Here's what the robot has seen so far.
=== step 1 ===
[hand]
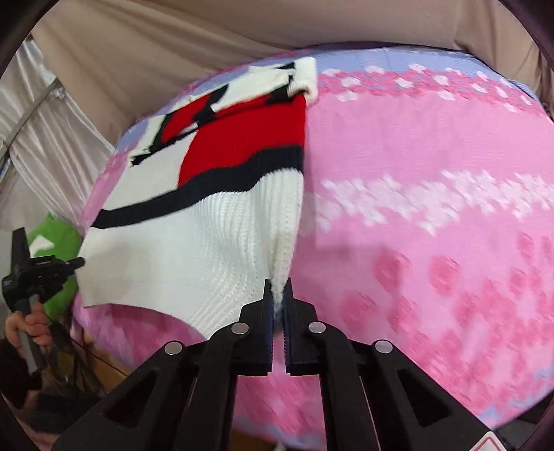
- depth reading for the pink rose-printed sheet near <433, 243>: 17.9 cm
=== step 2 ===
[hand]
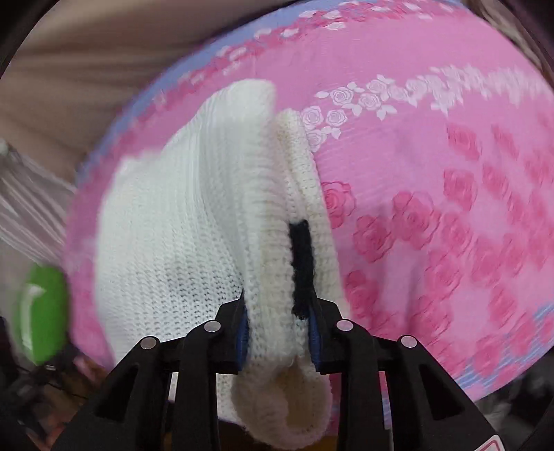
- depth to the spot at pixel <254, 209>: 10.8 cm
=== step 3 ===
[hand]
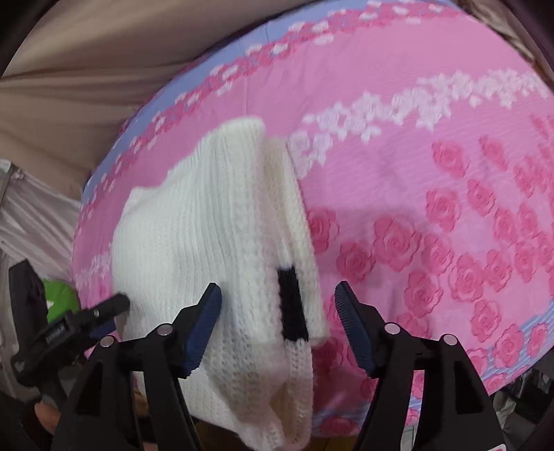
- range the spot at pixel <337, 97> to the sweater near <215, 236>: 19.6 cm
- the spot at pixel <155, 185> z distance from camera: 30.9 cm
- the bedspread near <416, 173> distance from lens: 14.6 cm
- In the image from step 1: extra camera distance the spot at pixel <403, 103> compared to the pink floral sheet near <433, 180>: 5.8 cm
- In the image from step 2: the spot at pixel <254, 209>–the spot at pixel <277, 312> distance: 5.2 cm
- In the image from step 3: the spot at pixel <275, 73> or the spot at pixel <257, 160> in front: the spot at pixel <257, 160>
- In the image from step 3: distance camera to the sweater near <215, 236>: 12.8 cm
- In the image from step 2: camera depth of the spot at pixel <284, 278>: 10.2 cm
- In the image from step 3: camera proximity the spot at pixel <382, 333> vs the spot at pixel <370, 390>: the spot at pixel <382, 333>
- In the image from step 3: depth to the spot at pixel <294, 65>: 24.5 cm
